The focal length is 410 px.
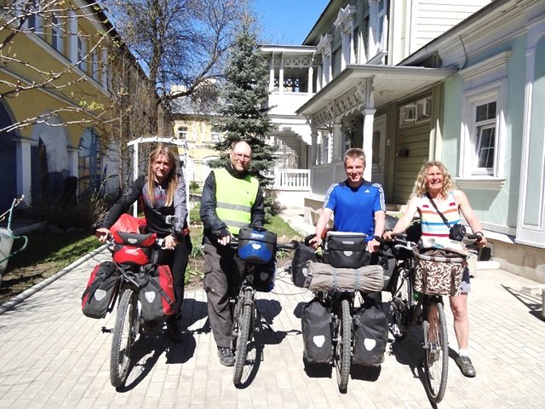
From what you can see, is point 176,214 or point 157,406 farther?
point 176,214

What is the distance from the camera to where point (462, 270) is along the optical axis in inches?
125

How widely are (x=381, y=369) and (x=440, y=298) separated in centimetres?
92

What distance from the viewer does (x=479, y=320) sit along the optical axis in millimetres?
4934

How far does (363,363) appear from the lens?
3164 millimetres

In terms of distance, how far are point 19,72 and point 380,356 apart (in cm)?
1200

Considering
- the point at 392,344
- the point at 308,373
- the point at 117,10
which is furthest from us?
the point at 117,10

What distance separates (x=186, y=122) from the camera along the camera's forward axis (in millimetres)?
25109

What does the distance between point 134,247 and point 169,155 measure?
3.16ft

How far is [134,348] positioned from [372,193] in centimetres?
270

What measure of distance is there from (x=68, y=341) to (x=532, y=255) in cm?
679

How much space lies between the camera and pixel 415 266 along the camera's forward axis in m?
3.35

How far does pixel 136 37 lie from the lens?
53.8 ft

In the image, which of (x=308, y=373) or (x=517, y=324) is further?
(x=517, y=324)

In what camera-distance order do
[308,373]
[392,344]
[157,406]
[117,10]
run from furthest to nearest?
[117,10] → [392,344] → [308,373] → [157,406]

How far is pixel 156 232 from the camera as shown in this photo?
3861mm

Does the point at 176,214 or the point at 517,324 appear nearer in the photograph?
the point at 176,214

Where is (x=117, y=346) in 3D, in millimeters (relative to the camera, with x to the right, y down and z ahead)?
(-1161, 1065, 3057)

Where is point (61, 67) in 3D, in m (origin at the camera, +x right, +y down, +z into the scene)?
(-7.55, -4.90, 14.59)

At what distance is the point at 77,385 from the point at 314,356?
1917 mm

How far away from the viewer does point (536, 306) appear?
17.8ft

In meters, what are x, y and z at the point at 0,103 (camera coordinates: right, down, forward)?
(-7.32, -2.72, 10.95)

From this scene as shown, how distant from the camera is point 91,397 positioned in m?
3.10
